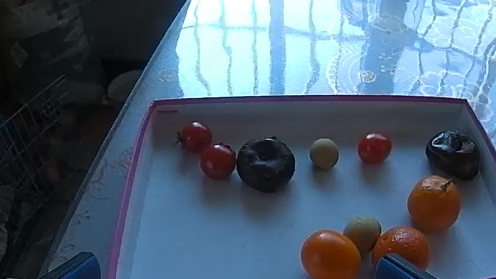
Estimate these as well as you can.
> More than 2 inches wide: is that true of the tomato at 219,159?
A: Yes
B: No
B
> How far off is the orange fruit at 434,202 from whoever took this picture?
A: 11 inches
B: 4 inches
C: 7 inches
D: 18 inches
A
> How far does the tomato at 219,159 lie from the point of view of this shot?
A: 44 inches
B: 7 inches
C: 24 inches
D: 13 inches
D
